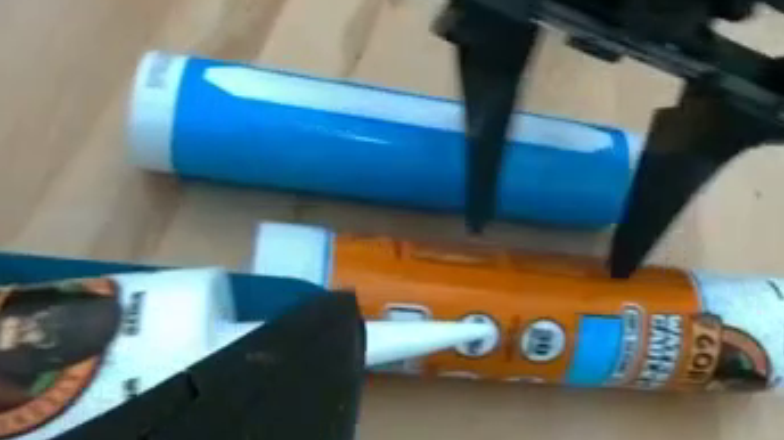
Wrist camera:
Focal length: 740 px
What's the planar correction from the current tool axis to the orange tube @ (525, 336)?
left 0.4 centimetres; down 8.7 centimetres
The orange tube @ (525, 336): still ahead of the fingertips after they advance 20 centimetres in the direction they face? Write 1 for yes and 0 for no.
0
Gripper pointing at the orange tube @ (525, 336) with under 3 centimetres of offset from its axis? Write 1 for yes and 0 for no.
0
